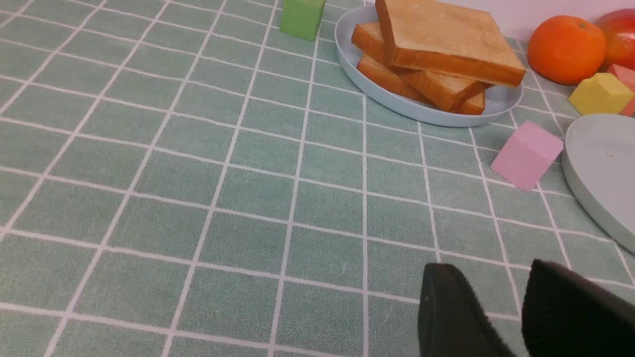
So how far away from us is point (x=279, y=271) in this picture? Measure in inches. Estimated at 9.8 inches.
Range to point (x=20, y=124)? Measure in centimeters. Estimated at 28.0 centimeters.
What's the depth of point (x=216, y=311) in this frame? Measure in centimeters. That's 22.4 centimeters.
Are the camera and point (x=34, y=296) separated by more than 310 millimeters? No.
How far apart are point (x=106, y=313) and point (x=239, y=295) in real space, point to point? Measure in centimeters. Straight line: 6.3 centimeters.
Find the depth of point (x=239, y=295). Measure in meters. It's roughly 0.234 meters from the lens.
